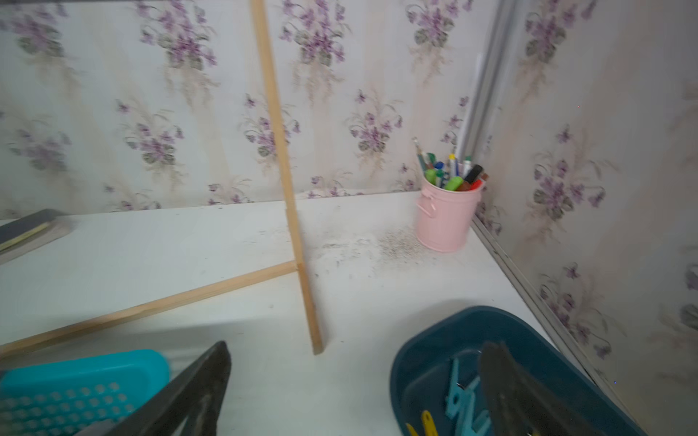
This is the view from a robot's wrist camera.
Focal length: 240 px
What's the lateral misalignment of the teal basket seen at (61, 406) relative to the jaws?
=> Left: 0.243 metres.
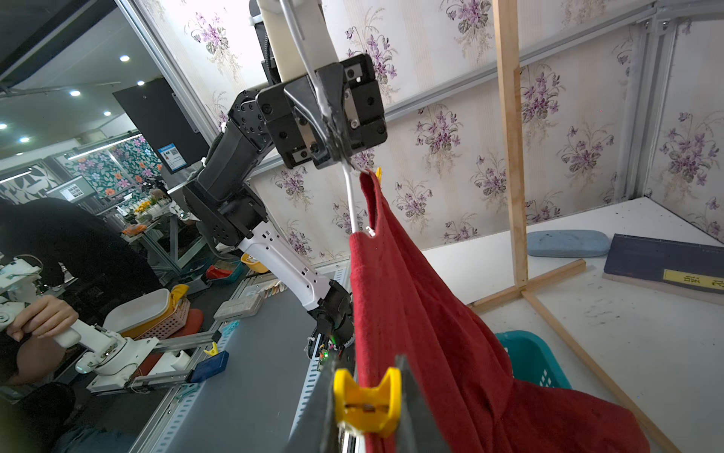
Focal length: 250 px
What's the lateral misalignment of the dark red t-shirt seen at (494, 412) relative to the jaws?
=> Right: 0.144 metres.
